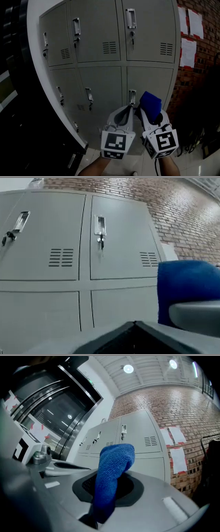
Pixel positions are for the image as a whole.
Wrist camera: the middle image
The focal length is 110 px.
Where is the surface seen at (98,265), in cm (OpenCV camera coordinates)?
(-3.4, -0.2, 34.4)

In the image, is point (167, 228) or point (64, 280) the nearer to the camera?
point (64, 280)

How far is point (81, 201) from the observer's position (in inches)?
18.48

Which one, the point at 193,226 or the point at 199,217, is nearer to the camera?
the point at 193,226

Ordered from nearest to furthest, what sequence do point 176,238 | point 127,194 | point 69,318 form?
point 69,318, point 176,238, point 127,194

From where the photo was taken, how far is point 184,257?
1.052 metres

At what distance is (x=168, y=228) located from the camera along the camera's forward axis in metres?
1.224

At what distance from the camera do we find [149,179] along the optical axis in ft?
6.292

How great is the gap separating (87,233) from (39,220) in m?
0.185

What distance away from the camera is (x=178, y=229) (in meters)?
1.275

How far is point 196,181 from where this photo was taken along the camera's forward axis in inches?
120.39

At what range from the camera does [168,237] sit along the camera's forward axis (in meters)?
1.138

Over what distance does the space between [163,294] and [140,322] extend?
0.038 metres

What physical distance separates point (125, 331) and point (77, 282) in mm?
245

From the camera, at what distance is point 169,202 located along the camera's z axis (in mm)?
1605

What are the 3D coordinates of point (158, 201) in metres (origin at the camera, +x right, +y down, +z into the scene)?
(0.706, -1.021, 1.518)

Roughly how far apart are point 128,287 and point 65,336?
206 mm
